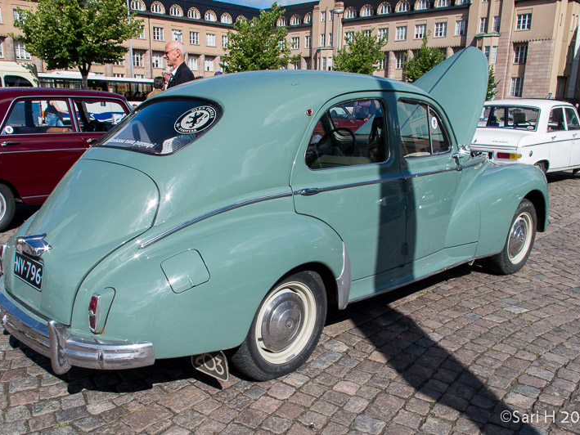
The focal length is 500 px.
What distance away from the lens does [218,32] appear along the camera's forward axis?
7021 centimetres

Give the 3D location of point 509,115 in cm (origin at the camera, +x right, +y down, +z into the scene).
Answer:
(444, -207, 1026)

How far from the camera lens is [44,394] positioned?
295 cm

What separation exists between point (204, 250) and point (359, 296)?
1.38 meters

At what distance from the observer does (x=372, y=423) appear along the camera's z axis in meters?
2.74

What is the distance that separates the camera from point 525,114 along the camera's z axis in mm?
10107

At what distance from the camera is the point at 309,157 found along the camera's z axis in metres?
3.25

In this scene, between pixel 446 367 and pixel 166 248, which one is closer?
pixel 166 248

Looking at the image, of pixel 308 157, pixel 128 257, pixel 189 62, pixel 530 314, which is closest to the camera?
pixel 128 257

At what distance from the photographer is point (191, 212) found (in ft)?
9.14

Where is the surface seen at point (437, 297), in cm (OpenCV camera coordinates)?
(133, 72, 457)

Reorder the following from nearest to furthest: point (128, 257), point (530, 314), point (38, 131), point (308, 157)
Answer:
1. point (128, 257)
2. point (308, 157)
3. point (530, 314)
4. point (38, 131)

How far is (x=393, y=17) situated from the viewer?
66.5 meters

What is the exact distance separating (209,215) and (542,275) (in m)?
3.99

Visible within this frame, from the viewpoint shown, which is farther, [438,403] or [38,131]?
[38,131]

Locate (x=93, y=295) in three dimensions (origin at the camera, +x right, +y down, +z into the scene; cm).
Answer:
(-98, 39, 247)

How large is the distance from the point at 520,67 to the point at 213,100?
59.9 meters

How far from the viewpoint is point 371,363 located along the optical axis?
3395 mm

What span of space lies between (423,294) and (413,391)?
1.65 meters

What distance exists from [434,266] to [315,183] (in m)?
1.50

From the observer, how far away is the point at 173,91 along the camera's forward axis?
11.6ft

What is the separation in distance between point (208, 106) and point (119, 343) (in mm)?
1542
